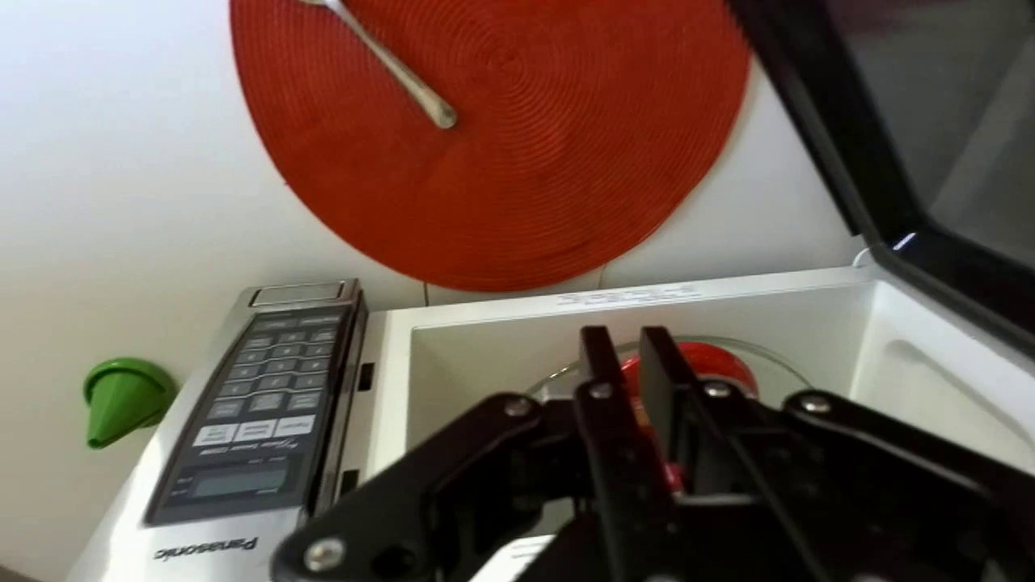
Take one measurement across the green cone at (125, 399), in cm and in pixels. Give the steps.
Real span ≈ 6.3 cm
Edge pixels: (108, 360), (138, 428)
Span in pixels = √((138 - 108)² + (428 - 360)²) = 74 px
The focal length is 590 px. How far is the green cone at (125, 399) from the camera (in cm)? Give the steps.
Depth = focal length × real span / span in pixels = 590 × 6.3 / 74 = 50.2 cm
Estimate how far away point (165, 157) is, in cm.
43.0
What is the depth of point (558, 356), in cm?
49.1
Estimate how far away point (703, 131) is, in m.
0.477
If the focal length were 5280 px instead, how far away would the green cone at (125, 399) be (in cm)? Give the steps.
Depth = focal length × real span / span in pixels = 5280 × 6.3 / 74 = 449.5 cm
